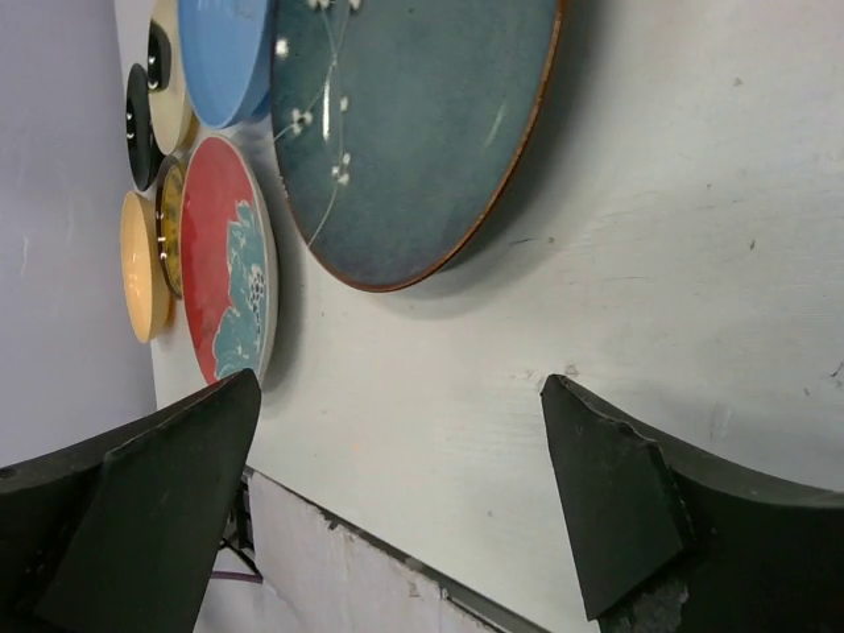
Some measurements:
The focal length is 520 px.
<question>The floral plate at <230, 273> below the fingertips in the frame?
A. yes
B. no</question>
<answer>B.</answer>
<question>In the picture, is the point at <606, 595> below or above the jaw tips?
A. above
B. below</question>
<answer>B.</answer>
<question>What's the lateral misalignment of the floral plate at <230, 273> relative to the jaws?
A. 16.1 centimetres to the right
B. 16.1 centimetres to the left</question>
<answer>B.</answer>
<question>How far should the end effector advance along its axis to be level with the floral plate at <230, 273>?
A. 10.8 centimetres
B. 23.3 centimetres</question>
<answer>B.</answer>
